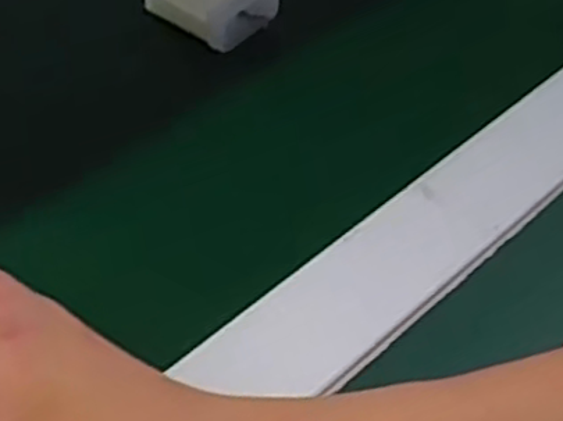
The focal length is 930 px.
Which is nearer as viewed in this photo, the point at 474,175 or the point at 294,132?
the point at 474,175

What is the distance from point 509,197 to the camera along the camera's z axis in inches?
13.82

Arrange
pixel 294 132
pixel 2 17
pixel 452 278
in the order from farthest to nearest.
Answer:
pixel 2 17 → pixel 294 132 → pixel 452 278

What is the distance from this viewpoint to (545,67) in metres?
0.403

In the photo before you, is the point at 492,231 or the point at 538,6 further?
the point at 538,6

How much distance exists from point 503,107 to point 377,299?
9.7 cm

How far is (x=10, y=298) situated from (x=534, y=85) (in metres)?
0.259

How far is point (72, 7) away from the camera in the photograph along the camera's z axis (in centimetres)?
67.4

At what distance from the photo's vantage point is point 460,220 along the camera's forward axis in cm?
34.1

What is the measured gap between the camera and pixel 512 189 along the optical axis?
35.3cm

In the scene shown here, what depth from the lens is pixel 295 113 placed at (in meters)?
0.414

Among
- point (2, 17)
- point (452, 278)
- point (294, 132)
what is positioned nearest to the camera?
point (452, 278)

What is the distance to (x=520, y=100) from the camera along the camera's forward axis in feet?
1.279

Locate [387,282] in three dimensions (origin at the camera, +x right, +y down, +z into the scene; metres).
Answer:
(0.042, 0.028, 0.366)

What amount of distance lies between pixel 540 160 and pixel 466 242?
2.19 inches

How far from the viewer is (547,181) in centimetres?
35.8

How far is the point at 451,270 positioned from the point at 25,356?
17.3cm

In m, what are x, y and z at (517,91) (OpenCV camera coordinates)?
(0.101, -0.051, 0.392)

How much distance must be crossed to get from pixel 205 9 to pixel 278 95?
53 millimetres

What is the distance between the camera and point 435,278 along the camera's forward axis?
0.341m

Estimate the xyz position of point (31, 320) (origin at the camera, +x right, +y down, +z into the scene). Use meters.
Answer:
(-0.057, 0.025, 0.214)

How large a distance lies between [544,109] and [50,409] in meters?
0.255

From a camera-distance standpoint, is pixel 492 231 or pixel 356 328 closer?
pixel 492 231
